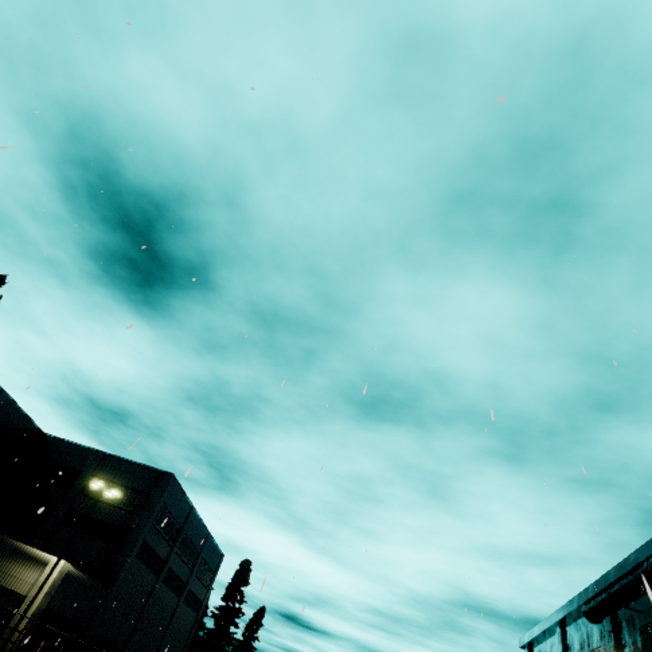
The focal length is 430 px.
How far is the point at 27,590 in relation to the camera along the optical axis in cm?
2933

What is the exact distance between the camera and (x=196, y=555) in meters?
52.8

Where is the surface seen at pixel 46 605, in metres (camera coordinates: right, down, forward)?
(-18.94, 18.44, 29.80)

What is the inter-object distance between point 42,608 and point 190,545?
2224 cm

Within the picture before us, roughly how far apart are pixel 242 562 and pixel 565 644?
5266 cm

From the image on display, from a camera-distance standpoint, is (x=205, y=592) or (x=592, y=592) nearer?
(x=592, y=592)

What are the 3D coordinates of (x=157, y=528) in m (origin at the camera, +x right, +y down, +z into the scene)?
(-16.34, 18.98, 42.28)

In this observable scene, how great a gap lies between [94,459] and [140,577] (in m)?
11.8

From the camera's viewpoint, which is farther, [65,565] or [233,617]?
[233,617]

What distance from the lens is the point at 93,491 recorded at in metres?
41.9

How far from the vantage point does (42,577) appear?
29.6 metres

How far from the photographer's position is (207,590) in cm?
5766

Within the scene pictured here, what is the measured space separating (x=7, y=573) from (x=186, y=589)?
25054 millimetres

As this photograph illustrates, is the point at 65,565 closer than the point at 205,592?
Yes

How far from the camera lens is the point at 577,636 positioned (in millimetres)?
37555

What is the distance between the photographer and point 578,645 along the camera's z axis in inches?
1461

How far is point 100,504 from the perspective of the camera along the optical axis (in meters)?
41.0

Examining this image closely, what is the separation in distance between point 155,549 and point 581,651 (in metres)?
36.4

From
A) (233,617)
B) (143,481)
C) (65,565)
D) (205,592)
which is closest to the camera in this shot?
(65,565)

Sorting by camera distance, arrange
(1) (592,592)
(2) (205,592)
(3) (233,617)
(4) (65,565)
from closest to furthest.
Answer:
(4) (65,565) → (1) (592,592) → (2) (205,592) → (3) (233,617)

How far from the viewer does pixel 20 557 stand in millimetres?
30662

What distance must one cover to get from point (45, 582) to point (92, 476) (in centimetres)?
1564

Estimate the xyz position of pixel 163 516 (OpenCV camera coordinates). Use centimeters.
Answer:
(-1616, 1821, 4309)
